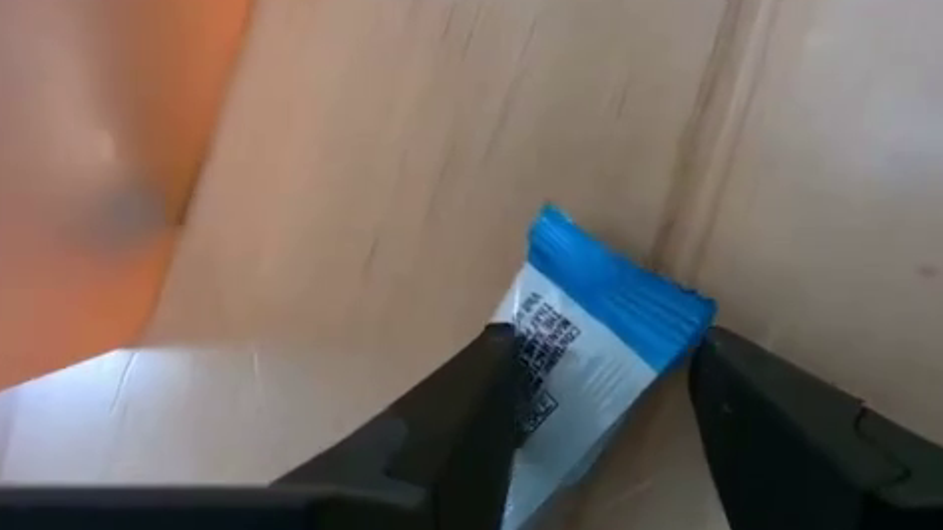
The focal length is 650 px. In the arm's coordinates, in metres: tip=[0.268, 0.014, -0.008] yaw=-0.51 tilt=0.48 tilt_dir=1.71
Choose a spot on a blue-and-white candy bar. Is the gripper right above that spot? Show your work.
Blue-and-white candy bar: at (593, 343)
Spot straight below the gripper: (609, 351)
Offset right in the image ≈ 0.001 m
Offset up in the image ≈ 0.003 m
Image right, in the arm's axes = (cos(yaw), sin(yaw)) = (cos(-0.51), sin(-0.51)) = (0.873, -0.488)
Image up, in the arm's axes = (-sin(yaw), cos(yaw)) = (0.488, 0.873)
Move = offset right × image right + offset up × image up = 0.001 × (0.873, -0.488) + 0.003 × (0.488, 0.873) = (0.002, 0.002) m
Target = tip + move = (0.268, 0.014) + (0.002, 0.002) = (0.270, 0.016) m
Distance to move = √(0.002² + 0.002²) = 0.003 m
Lined up (within 0.02 m)? 0.003 < 0.02, so yes
